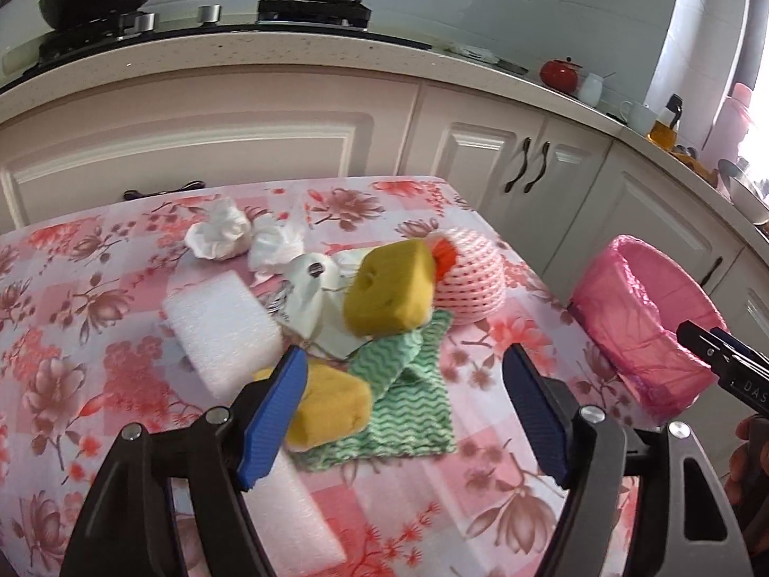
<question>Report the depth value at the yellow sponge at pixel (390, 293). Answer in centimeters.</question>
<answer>I'd estimate 20.2 cm.</answer>
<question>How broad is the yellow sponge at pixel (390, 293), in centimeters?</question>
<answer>Close to 5.8 cm.</answer>
